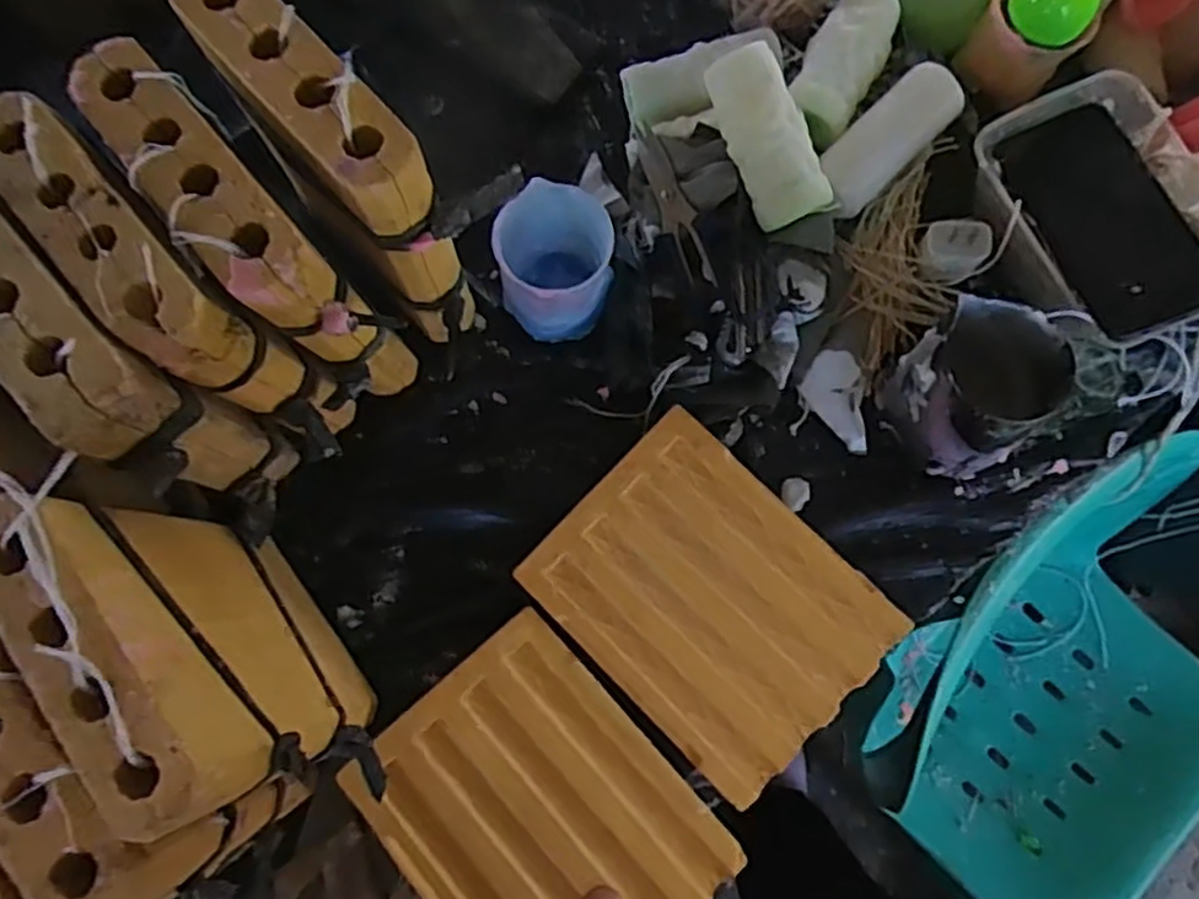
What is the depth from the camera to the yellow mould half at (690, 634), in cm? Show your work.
Edge pixels: (590, 491), (830, 723)
Physical span across the line of sight ≈ 21.9 cm
Span in the image = sqrt((830 - 590)^2 + (723 - 491)^2) = 334 px
Focal length ≈ 780 px
Depth = focal length * physical span / span in the image = 780 * 21.9 / 334 = 51.1 cm
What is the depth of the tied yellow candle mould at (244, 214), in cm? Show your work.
Edge pixels: (87, 51), (385, 395)
Physical span across the line of sight ≈ 27.8 cm
Span in the image = sqrt((385 - 87)^2 + (395 - 51)^2) = 455 px
Depth = focal length * physical span / span in the image = 780 * 27.8 / 455 = 47.7 cm
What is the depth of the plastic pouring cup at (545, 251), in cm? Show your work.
Edge pixels: (550, 180), (550, 343)
Physical span across the line of sight ≈ 11.2 cm
Span in the image = 343 - 180 = 163 px
Depth = focal length * physical span / span in the image = 780 * 11.2 / 163 = 53.6 cm
